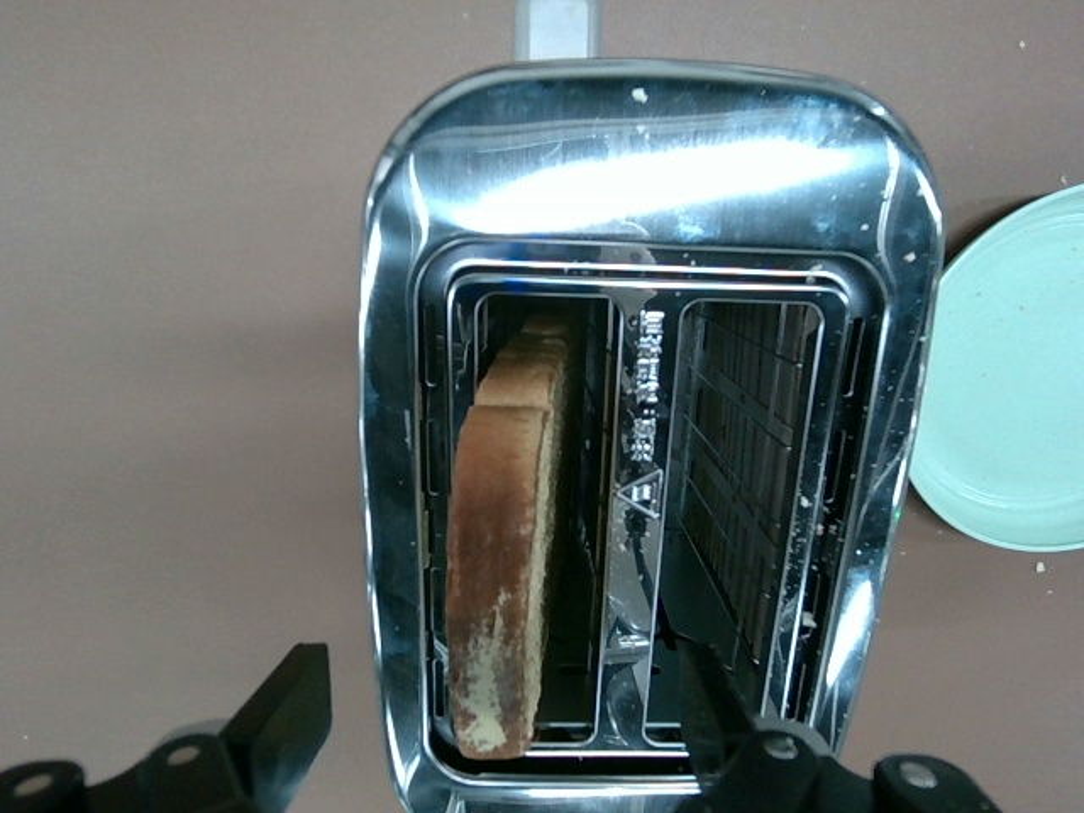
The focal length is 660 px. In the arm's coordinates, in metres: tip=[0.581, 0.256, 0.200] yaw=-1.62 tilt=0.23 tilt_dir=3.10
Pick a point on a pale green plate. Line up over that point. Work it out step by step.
Pale green plate: pixel (1000, 444)
Where the gripper would land: (506, 661)
Error right in the picture ~ 0.268 m
Error up in the picture ~ -0.026 m (measured parallel to the ground, though from here the point appears above the landing spot)
Picture right, in the arm's axes = (cos(yaw), sin(yaw)) = (cos(-1.62), sin(-1.62)) = (-0.049, -0.999)
Picture up, in the arm's axes = (-sin(yaw), cos(yaw)) = (0.999, -0.049)
Move = error right * picture right + error up * picture up = 0.268 * (-0.049, -0.999) + (-0.026) * (0.999, -0.049) = (-0.039, -0.266) m
Goal = tip + move = (0.581, 0.256) + (-0.039, -0.266) = (0.542, -0.010) m
Distance to move = sqrt((-0.039)**2 + (-0.266)**2) = 0.269 m
Lined up already (within 0.02 m)? 0.269 >= 0.02, so no
